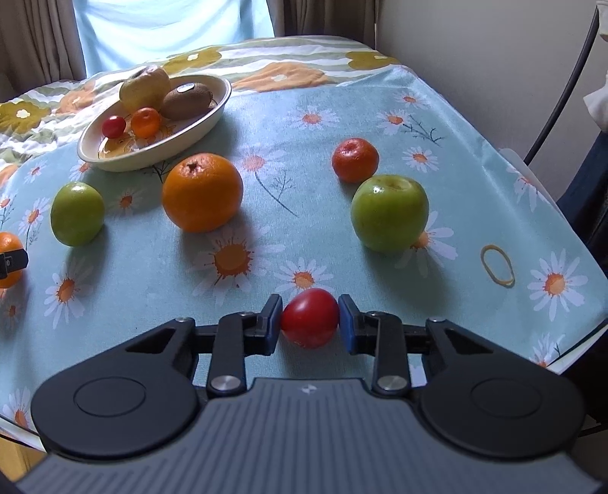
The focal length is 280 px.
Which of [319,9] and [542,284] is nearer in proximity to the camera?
[542,284]

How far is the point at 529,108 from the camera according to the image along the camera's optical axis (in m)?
0.525

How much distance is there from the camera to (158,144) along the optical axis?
0.220 meters

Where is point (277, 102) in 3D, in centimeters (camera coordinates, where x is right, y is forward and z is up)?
(-3.7, 32.6, 16.3)

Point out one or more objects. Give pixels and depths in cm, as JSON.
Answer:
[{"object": "daisy-print tablecloth", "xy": [342, 114], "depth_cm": 30.7}, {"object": "fruit dish", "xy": [213, 114], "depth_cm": 25.0}, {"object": "small red tomato", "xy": [310, 318], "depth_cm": 12.3}, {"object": "green apple", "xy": [388, 213], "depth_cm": 16.3}]

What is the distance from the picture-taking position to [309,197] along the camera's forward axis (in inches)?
8.90

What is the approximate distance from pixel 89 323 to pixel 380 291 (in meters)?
0.210

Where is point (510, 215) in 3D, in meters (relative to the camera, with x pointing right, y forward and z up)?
(0.183, 0.208, 0.016)

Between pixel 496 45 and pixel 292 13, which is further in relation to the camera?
pixel 292 13

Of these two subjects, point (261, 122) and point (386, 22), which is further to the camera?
point (386, 22)

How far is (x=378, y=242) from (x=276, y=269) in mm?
68

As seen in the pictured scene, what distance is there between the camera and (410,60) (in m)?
1.002

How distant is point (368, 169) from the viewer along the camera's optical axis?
220 millimetres

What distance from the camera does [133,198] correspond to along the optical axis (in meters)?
0.229

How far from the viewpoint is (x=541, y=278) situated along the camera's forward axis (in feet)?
0.544

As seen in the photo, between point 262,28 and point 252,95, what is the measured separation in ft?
4.438

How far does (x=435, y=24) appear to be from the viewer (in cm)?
75.5

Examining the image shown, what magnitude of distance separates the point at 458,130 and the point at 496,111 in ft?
1.951
